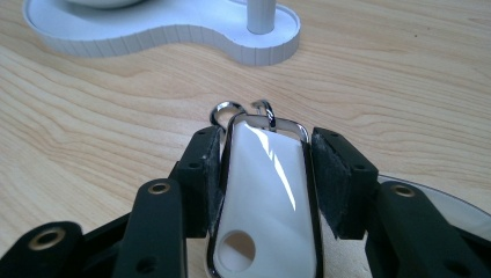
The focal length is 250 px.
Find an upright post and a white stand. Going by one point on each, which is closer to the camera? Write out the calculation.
Upright post: at (261, 14), depth ≈ 17.0 cm
White stand: at (174, 31), depth ≈ 19.5 cm
Depths: 17.0 < 19.5
Closer: upright post
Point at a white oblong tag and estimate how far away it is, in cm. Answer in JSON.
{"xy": [263, 191], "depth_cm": 8.1}
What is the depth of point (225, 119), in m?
0.156
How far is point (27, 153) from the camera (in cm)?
14.9
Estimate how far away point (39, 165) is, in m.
0.144
